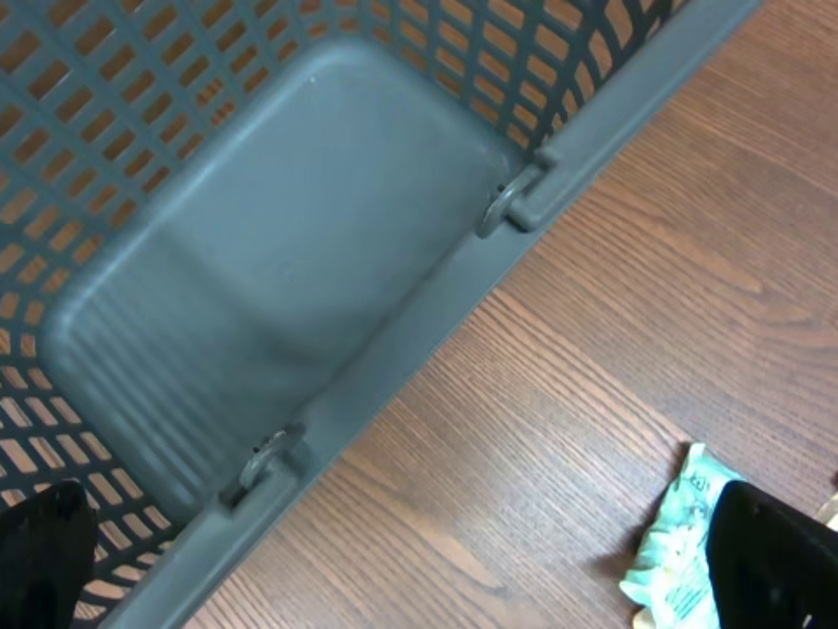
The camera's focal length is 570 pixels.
- fingertips to the crinkled pale-green plastic packet along approach axis: 16.7cm
- gap fingertips the grey plastic lattice basket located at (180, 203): 40.5cm
- claw alignment to the crinkled pale-green plastic packet: Right 17.8cm and down 22.7cm
